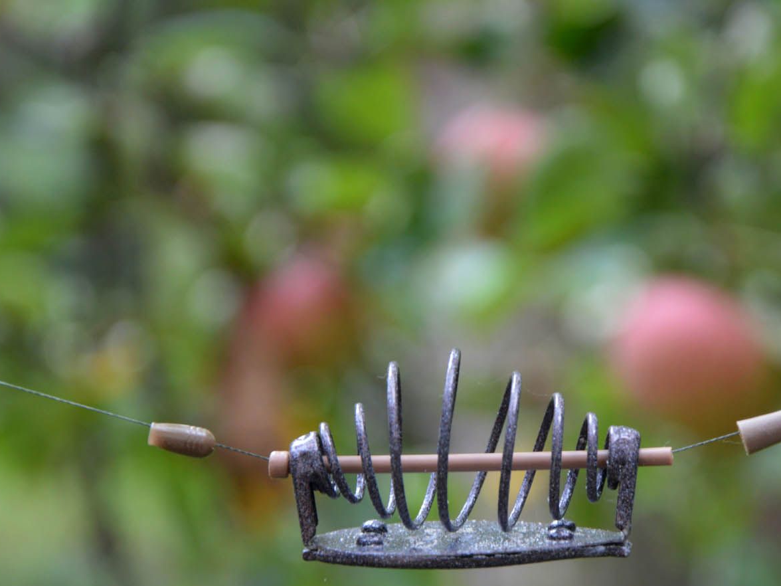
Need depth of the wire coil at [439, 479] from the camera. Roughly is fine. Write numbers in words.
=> Thirty centimetres
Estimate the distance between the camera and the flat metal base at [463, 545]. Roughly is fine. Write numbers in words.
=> Thirty centimetres
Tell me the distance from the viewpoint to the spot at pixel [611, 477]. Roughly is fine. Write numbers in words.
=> Thirty centimetres
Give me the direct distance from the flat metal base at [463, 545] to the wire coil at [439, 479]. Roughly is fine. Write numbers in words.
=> One centimetre
